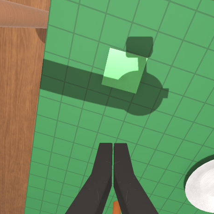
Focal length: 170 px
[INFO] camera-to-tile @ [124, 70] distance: 34 centimeters
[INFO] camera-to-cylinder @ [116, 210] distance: 48 centimeters
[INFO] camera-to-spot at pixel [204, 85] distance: 34 centimeters
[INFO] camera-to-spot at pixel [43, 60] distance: 36 centimeters
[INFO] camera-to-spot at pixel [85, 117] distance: 40 centimeters
